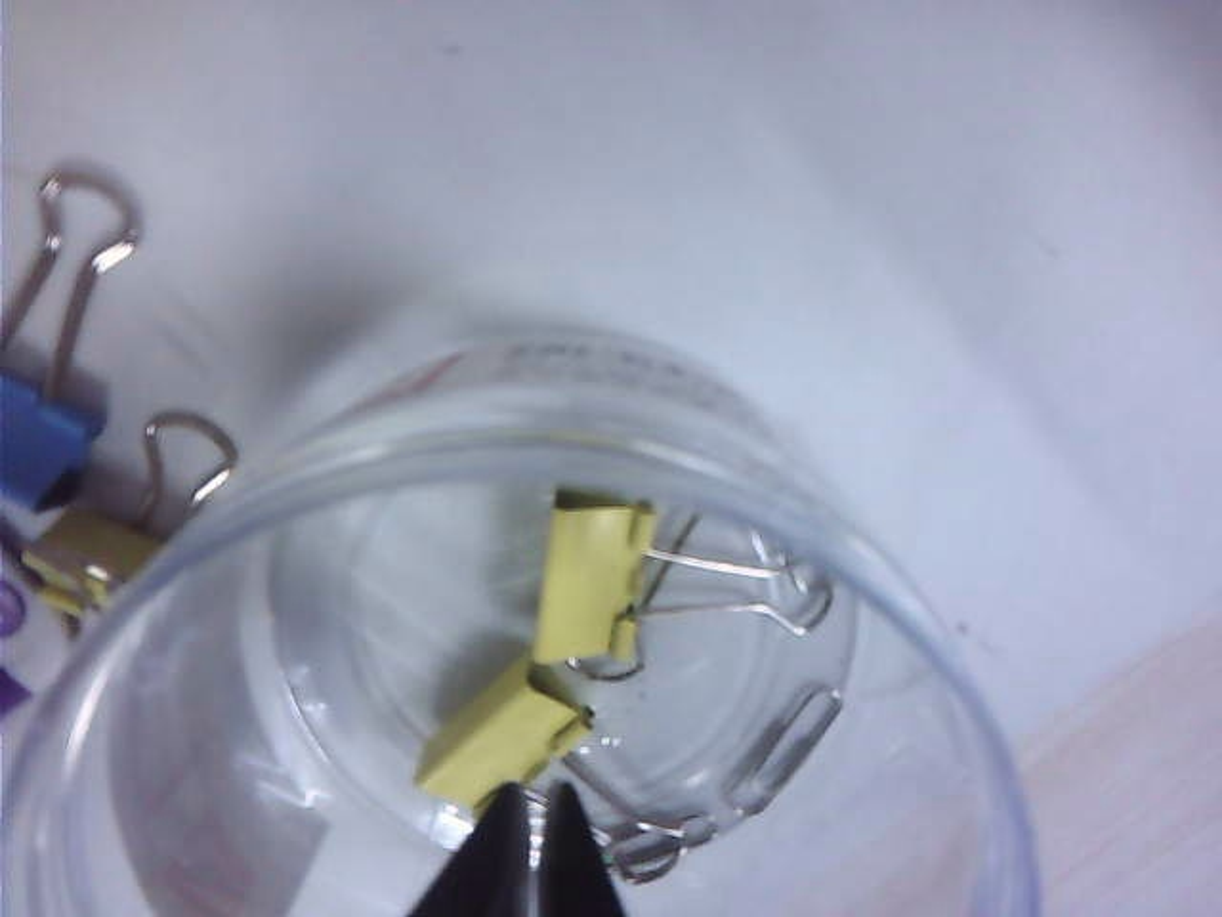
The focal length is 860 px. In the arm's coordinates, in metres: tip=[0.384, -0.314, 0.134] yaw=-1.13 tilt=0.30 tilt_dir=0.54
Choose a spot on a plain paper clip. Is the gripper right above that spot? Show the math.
Plain paper clip: at (793, 734)
Spot straight below the gripper: (576, 653)
Offset right in the picture ≈ 0.036 m
Offset up in the picture ≈ -0.019 m
Picture right, in the arm's axes = (cos(yaw), sin(yaw)) = (cos(-1.13), sin(-1.13)) = (0.427, -0.904)
Picture up, in the arm's axes = (-sin(yaw), cos(yaw)) = (0.904, 0.427)
Move = offset right · picture right + offset up · picture up = 0.036 · (0.427, -0.904) + (-0.019) · (0.904, 0.427) = (-0.002, -0.041) m
Goal = tip + move = (0.384, -0.314) + (-0.002, -0.041) = (0.382, -0.355) m
Distance to move = √((-0.002)² + (-0.041)²) = 0.041 m
Lined up (within 0.02 m)? 0.041 ≥ 0.02, so no
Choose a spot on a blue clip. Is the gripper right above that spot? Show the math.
Blue clip: at (35, 436)
Spot straight below the gripper: (576, 653)
Offset right in the picture ≈ -0.079 m
Offset up in the picture ≈ 0.032 m
Picture right, in the arm's axes = (cos(yaw), sin(yaw)) = (cos(-1.13), sin(-1.13)) = (0.427, -0.904)
Picture up, in the arm's axes = (-sin(yaw), cos(yaw)) = (0.904, 0.427)
Move = offset right · picture right + offset up · picture up = -0.079 · (0.427, -0.904) + 0.032 · (0.904, 0.427) = (-0.005, 0.085) m
Goal = tip + move = (0.384, -0.314) + (-0.005, 0.085) = (0.379, -0.229) m
Distance to move = √((-0.005)² + 0.085²) = 0.085 m
Lined up (within 0.02 m)? 0.085 ≥ 0.02, so no
